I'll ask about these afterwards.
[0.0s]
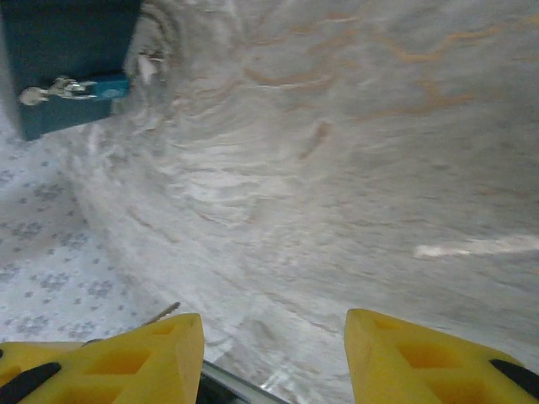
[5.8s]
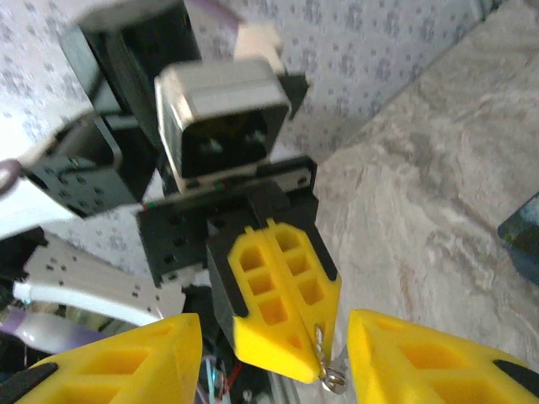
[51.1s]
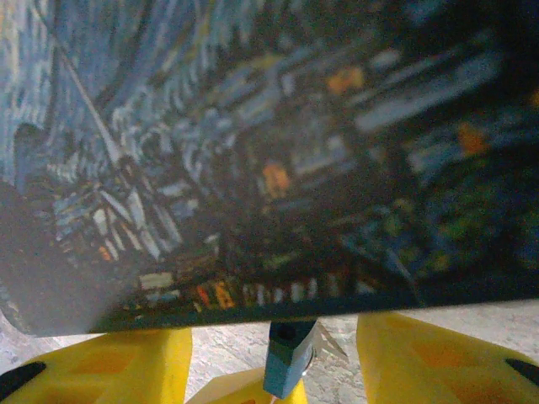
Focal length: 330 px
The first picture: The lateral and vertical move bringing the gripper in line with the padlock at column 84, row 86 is 13 cm left and 5 cm up.
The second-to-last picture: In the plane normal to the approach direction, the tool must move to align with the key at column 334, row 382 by 2 cm right and 5 cm down.
